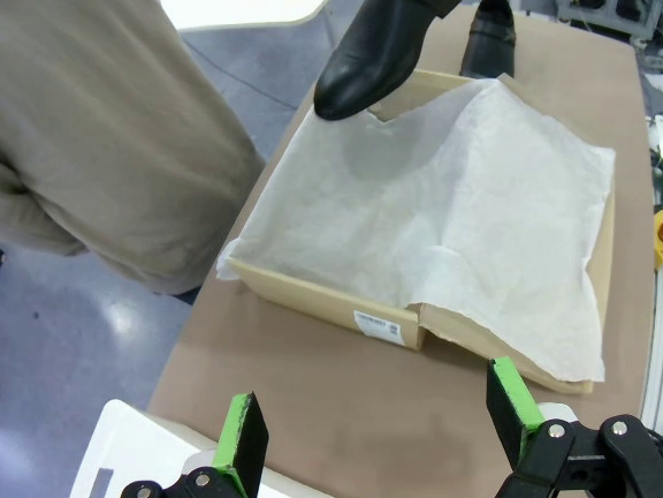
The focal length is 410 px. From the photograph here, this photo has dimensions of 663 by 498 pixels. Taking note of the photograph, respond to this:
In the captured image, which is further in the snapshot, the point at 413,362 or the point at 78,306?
the point at 78,306

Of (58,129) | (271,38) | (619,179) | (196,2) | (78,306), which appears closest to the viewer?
(58,129)

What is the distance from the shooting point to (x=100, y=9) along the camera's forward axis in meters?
0.376

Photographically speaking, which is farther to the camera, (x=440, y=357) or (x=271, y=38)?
(x=271, y=38)

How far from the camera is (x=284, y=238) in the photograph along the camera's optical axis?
1.537 feet

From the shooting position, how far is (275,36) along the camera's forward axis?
2189mm

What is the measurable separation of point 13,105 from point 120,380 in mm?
1378

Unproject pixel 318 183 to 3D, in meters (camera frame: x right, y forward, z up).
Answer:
(-0.016, 0.491, 0.078)

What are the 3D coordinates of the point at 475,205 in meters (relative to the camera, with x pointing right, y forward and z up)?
(0.147, 0.407, 0.045)

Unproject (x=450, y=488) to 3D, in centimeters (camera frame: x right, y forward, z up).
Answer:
(12.9, 39.2, -26.1)

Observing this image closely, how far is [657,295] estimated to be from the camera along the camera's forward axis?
0.543m

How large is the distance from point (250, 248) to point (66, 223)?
10.85 inches

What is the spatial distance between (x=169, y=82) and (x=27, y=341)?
177.9 cm

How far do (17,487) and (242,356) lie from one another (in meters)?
1.810

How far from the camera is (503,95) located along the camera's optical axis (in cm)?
42.9

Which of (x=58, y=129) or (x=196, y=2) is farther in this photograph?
(x=196, y=2)

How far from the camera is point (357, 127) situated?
504mm

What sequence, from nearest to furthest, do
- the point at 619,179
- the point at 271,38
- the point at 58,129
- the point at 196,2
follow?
the point at 58,129 → the point at 619,179 → the point at 196,2 → the point at 271,38

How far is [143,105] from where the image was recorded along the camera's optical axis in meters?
0.482

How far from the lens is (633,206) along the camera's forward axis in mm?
499

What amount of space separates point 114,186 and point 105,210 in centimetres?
3.7

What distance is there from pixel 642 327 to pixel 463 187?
309 millimetres

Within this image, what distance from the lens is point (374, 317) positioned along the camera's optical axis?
1.337ft
